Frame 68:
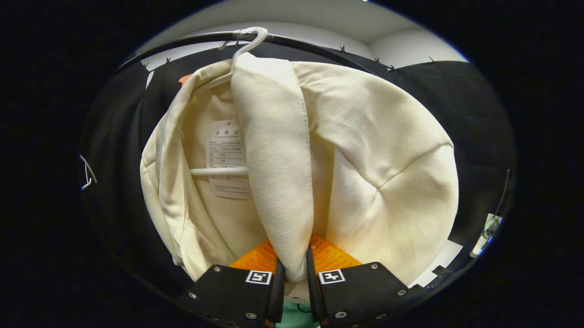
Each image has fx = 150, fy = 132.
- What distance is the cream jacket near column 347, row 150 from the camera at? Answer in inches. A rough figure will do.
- Approximately 3 in
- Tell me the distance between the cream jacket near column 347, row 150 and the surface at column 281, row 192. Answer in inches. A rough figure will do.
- Approximately 2 in
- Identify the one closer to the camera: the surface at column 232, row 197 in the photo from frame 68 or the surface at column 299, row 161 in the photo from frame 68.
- The surface at column 299, row 161 in the photo from frame 68
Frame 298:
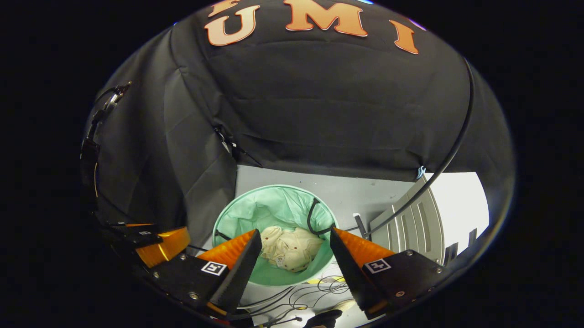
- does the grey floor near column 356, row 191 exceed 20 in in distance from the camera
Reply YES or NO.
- YES
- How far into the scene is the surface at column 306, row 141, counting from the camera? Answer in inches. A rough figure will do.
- Approximately 34 in
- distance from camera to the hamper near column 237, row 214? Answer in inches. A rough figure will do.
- Approximately 19 in
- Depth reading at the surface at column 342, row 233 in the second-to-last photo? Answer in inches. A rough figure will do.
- Approximately 4 in
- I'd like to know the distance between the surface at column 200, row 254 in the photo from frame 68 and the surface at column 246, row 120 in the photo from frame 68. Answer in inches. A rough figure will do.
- Approximately 5 in
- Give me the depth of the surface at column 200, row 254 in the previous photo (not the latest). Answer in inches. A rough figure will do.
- Approximately 4 in
